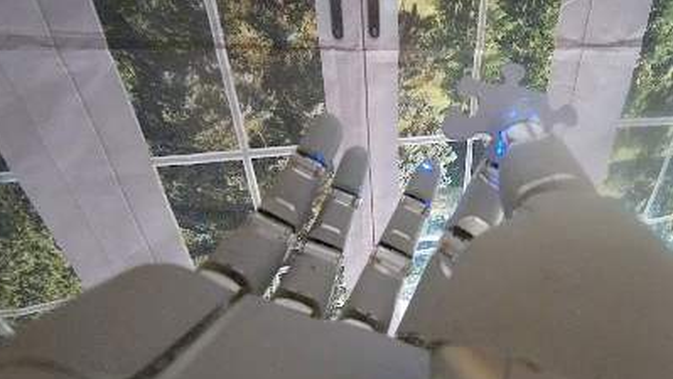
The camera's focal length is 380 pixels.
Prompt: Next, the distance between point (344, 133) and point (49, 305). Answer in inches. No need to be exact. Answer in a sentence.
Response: The vector from point (344, 133) to point (49, 305) has a length of 20 in.

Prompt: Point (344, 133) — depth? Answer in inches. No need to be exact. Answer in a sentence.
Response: The camera sees point (344, 133) at a depth of 22 in.

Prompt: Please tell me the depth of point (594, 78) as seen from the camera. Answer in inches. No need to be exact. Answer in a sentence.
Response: The photo places point (594, 78) at a depth of 21 in.

